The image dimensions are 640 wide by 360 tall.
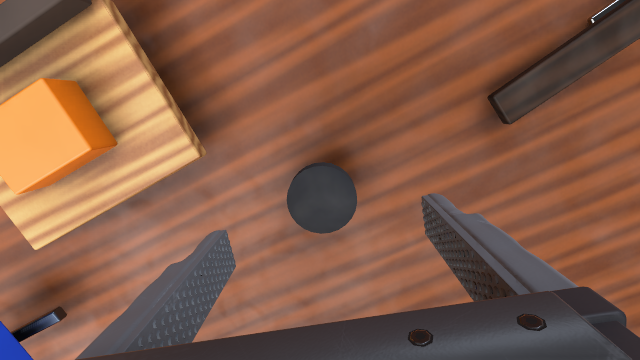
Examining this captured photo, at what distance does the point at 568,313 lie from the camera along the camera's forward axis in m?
0.061

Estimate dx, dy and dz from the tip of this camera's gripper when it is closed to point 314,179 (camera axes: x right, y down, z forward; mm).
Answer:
(-7, -30, 62)

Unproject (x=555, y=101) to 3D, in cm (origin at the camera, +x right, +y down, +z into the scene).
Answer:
(19.7, -6.6, 26.9)

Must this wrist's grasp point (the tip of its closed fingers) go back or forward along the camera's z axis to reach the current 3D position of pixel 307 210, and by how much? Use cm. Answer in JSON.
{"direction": "forward", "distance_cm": 6.8}

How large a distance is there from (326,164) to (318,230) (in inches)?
2.10

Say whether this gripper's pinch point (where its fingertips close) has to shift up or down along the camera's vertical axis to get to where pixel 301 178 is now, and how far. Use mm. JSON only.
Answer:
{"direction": "up", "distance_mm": 31}

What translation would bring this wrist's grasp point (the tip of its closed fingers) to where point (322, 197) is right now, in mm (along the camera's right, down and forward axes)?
(-1, -16, 65)

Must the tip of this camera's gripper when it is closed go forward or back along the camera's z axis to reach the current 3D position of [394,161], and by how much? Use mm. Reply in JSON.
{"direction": "forward", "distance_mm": 103}

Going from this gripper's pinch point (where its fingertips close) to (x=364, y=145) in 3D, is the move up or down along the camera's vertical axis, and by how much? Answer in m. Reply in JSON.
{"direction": "up", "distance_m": 0.060}

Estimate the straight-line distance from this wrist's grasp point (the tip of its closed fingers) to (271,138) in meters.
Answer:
0.130

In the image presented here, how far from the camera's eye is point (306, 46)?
10.50 inches

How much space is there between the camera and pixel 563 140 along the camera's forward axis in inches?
10.88

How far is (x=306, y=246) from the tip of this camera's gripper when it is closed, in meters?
0.130

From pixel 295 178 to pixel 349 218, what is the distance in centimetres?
5.3

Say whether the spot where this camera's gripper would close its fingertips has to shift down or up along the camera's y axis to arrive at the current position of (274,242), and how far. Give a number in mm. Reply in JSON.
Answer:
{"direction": "down", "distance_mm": 30}

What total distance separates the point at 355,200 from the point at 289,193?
52mm

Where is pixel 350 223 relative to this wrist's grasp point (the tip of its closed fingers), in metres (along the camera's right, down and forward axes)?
(0.026, 0.011, 0.118)

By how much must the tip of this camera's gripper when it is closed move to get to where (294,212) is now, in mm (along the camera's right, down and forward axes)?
(-23, -4, 71)

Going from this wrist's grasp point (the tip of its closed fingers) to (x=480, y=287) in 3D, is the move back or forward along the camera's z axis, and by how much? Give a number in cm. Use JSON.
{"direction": "back", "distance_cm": 7.3}

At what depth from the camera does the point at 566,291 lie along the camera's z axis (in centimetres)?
8.0
